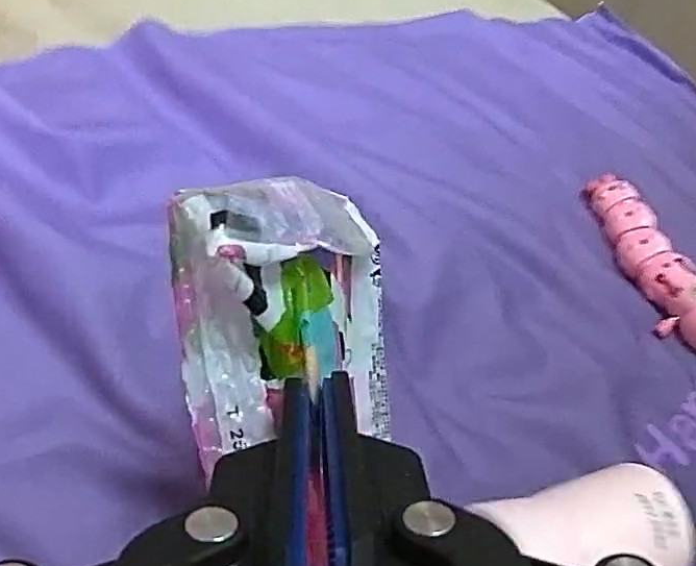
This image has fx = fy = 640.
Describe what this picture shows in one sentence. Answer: A black gripper reaches toward a colourful, shiny plastic packet on a purple cloth, with a pink segmented object and a pale rounded item off to the right.
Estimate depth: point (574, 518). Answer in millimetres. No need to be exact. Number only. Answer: 166
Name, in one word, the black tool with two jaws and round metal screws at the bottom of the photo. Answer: Gripper
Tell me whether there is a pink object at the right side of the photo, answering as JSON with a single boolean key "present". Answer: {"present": true}
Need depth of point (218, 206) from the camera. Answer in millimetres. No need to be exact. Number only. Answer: 132
